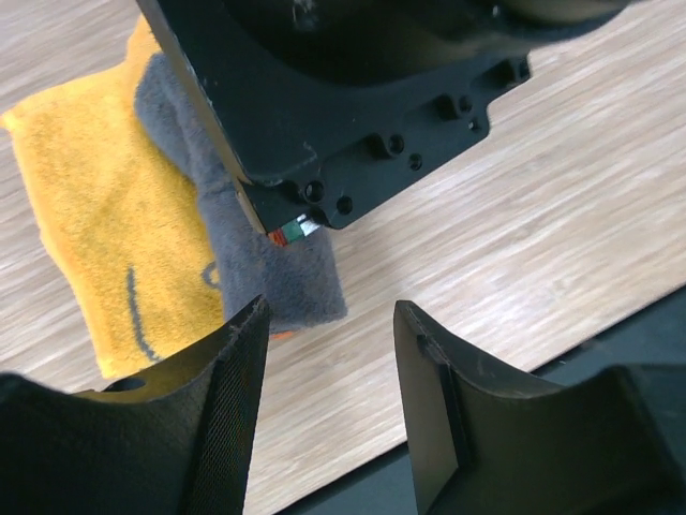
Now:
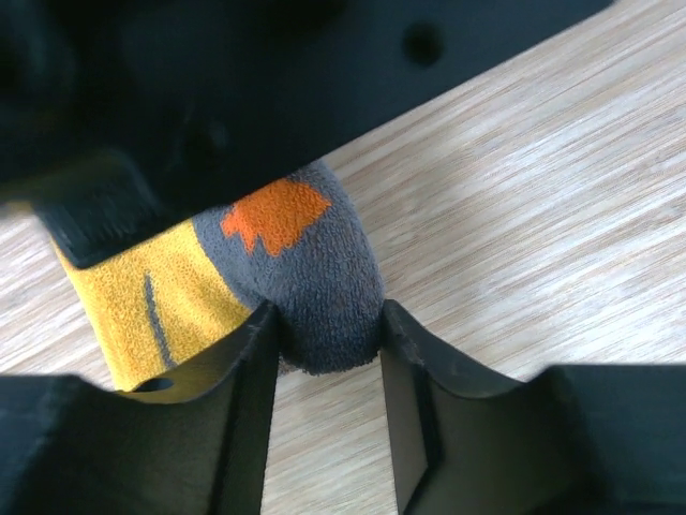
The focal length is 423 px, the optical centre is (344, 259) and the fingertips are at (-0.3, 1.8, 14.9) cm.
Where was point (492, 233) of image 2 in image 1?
[410, 246]
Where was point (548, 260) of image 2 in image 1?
[448, 265]
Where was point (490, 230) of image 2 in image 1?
[408, 243]
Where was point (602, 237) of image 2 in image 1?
[482, 249]
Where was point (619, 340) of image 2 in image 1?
[493, 320]
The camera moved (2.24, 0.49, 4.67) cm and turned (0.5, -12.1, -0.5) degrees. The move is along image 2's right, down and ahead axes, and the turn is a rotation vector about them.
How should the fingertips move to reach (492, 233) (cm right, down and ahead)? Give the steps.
Same point in image 1: (410, 246)
Lens distortion: small
With the camera's turn undone = (410, 246) rotated by (-0.5, 12.1, 0.5) degrees = (506, 250)
Disparity in y = 250 - 233 = 17 px
Pixels from centre = 250 - 259 = -9 px
Depth = (focal length · move down - pixels from centre · move ahead) / disparity = (423 · 0.49 - (-9) · 4.67) / 17 = (207.27 - (-42.03)) / 17 = 249.3 / 17 = 14.7 cm
Right of the camera = (x - centre x) · depth / focal length = (492 - 344) · 14.7 / 423 = 5.1 cm
Down from the camera = (y - centre y) · depth / focal length = (233 - 259) · 14.7 / 423 = -0.9 cm
From the fingertips = (right, down, depth) - fingertips = (5.1, -0.9, 14.7) - (-0.3, 1.8, 14.9) = (5.4, -2.7, -0.2) cm
Is that point where the fingertips would close? no
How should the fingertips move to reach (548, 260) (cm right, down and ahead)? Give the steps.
Same point in image 1: (448, 265)
Lens distortion: small
With the camera's turn undone = (448, 265) rotated by (-0.5, 12.1, 0.5) degrees = (549, 271)
Disparity in y = 271 - 260 = 11 px
Pixels from centre = 271 - 259 = 12 px
Depth = (focal length · move down - pixels from centre · move ahead) / disparity = (423 · 0.49 - 12 · 4.67) / 11 = (207.27 - 56.04) / 11 = 151.23 / 11 = 13.7 cm
Right of the camera = (x - centre x) · depth / focal length = (548 - 344) · 13.7 / 423 = 6.6 cm
Down from the camera = (y - centre y) · depth / focal length = (260 - 259) · 13.7 / 423 = 0.0 cm
From the fingertips = (right, down, depth) - fingertips = (6.6, 0.0, 13.7) - (-0.3, 1.8, 14.9) = (6.9, -1.8, -1.2) cm
Is that point where the fingertips would close? no
